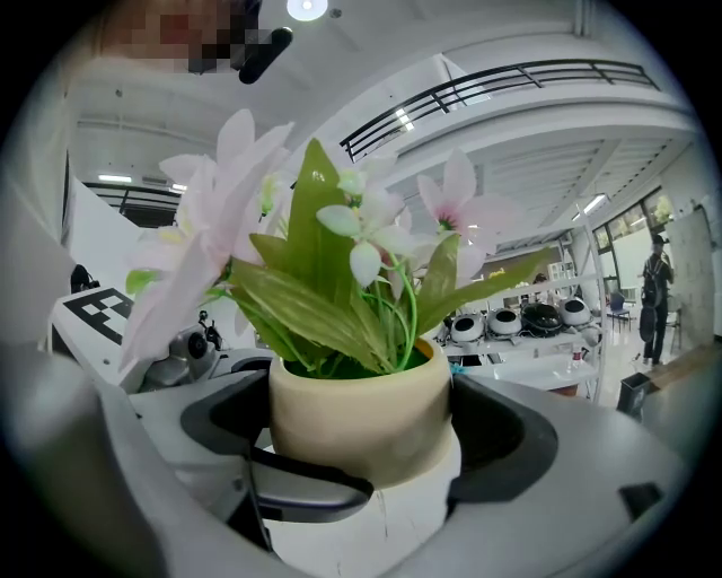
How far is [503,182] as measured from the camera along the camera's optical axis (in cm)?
172.3

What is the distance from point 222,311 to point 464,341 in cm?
441.9

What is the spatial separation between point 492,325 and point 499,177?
6.445 feet

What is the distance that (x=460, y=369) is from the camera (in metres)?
1.609

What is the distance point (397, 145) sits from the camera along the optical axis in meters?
1.348

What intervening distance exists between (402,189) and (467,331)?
4.923 ft

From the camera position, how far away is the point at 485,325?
1.356 metres

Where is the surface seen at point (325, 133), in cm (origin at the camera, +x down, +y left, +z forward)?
(-342.7, 78.1, 298.4)

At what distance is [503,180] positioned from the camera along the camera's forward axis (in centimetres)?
168.3

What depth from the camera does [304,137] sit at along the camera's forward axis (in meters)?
2.852

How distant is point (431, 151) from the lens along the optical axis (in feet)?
4.118

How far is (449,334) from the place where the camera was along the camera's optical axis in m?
1.533

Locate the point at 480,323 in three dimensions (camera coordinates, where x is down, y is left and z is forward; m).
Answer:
(0.318, -1.066, 1.324)

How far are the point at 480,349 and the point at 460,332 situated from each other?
0.705ft

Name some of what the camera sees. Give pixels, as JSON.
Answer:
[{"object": "pot", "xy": [362, 417]}]
